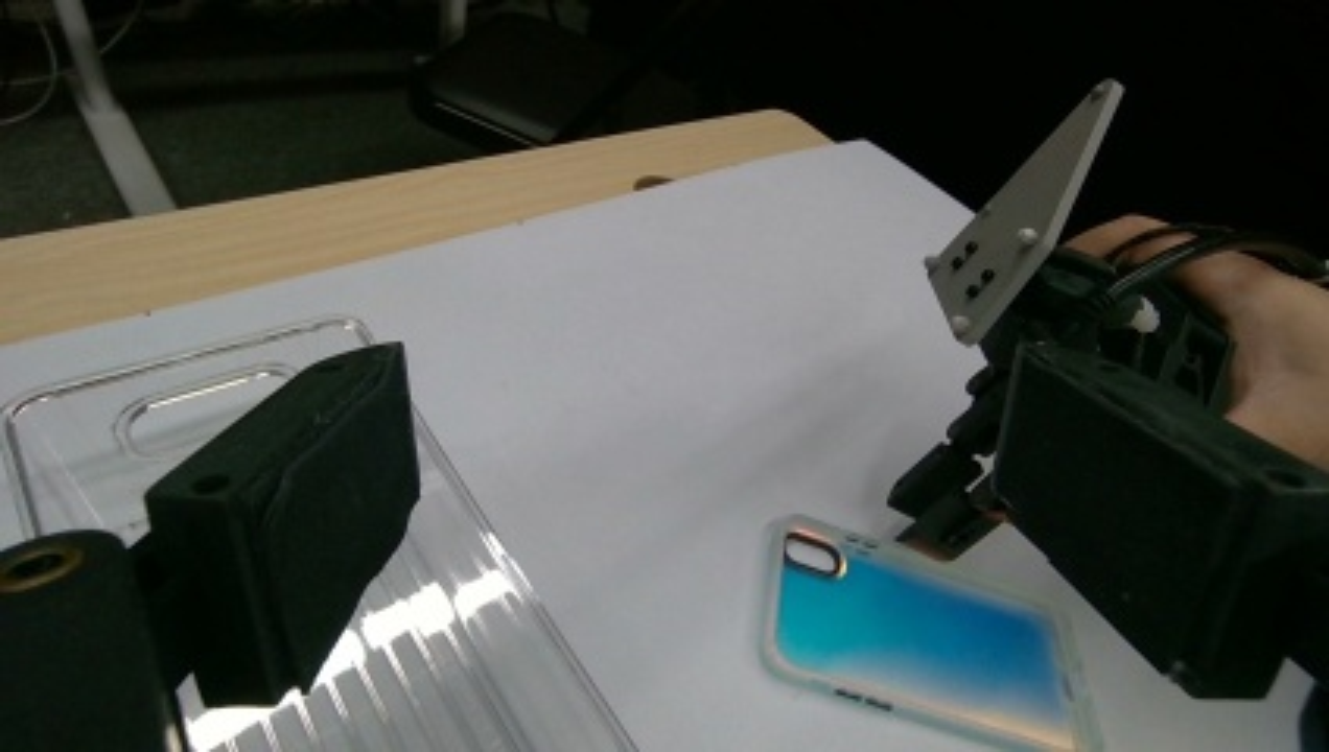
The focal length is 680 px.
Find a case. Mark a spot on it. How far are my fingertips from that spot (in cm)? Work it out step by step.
Where the fingertips would meet: pixel (725, 414), depth ~ 11.2 cm
Case: pixel (926, 637), depth ~ 29.7 cm
Forward = object depth - fingertip depth = 29.7 - 11.2 = 18.5 cm
Right of the fingertips ~ 10.6 cm
Down from the fingertips ~ 10.9 cm
Total distance = sqrt(forward**2 + right**2 + down**2) = sqrt(18.5**2 + 10.6**2 + 10.9**2) = 23.9 cm
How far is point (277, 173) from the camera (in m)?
1.368
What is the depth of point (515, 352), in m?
0.348
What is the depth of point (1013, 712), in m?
0.283
